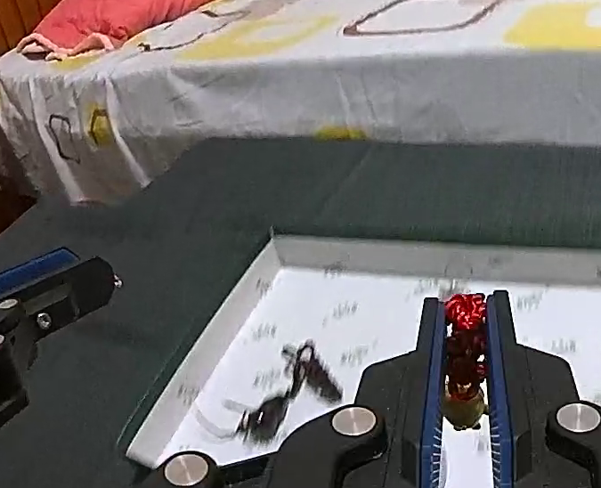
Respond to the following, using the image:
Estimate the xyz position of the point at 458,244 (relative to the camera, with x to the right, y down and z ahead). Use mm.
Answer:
(105, 1, 354)

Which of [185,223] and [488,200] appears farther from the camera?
[185,223]

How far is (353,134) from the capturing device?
0.655 metres

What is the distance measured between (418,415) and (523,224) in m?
0.373

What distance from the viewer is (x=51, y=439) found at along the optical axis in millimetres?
359

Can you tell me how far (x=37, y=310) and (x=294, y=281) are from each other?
27.3 centimetres

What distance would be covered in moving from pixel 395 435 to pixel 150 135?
34.70 inches

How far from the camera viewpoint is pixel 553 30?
53.6 centimetres

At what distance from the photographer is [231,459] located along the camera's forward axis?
0.307 meters

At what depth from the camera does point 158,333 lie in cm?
42.1

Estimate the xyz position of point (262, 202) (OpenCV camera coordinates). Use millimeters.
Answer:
(-40, -41, 563)

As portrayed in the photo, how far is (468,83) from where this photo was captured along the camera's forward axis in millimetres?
549

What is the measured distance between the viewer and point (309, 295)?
405mm

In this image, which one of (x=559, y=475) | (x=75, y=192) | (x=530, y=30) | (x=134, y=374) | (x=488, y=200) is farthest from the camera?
(x=75, y=192)

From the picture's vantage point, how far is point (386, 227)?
47.3 cm

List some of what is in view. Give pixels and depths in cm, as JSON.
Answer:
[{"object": "red charm", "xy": [464, 337], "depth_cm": 11.6}]

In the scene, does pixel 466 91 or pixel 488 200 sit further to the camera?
pixel 466 91

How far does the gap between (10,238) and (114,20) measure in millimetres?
769
